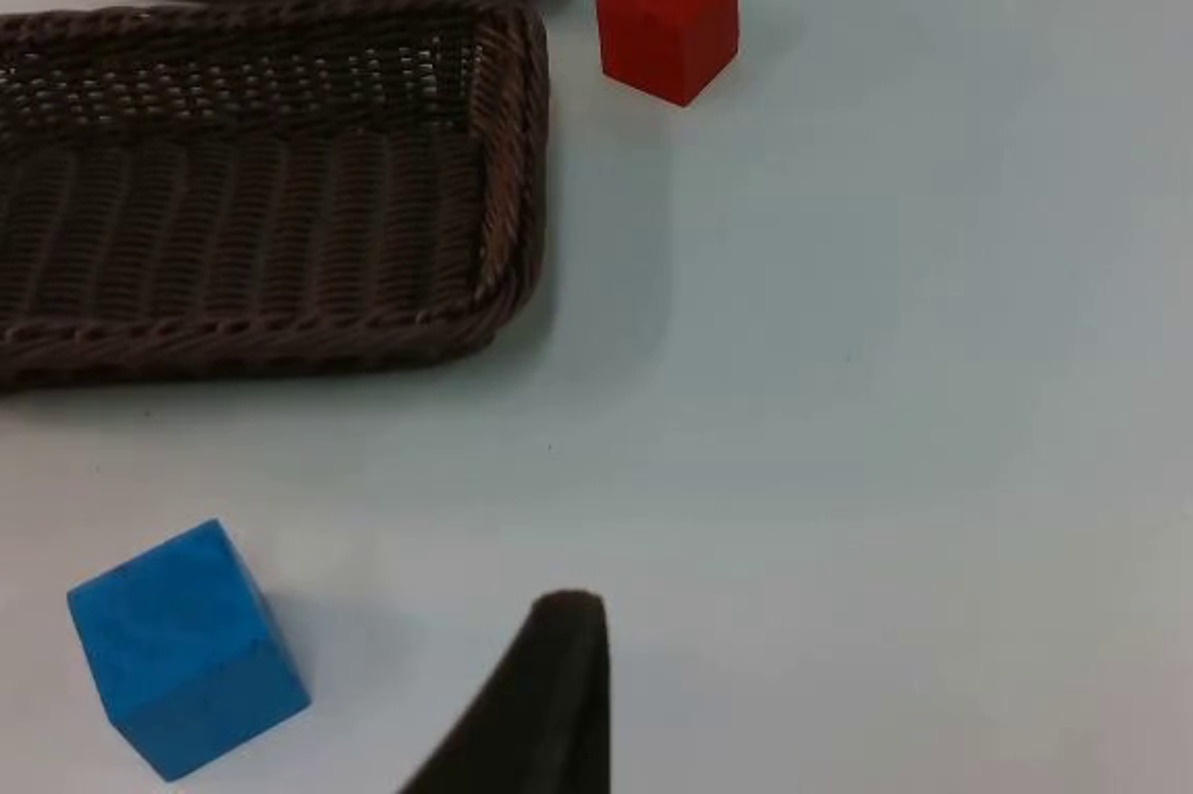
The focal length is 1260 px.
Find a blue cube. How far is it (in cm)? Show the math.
Position in the image: (192, 664)
Endpoints: (135, 560), (231, 746)
Apparent span = sqrt((231 - 135)^2 + (746 - 560)^2) = 209 px
True span ≈ 6.5 cm
Depth = focal length * true span / apparent span = 1260 * 6.5 / 209 = 39.2 cm
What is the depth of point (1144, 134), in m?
0.566
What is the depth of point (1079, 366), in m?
0.483
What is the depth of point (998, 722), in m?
0.395
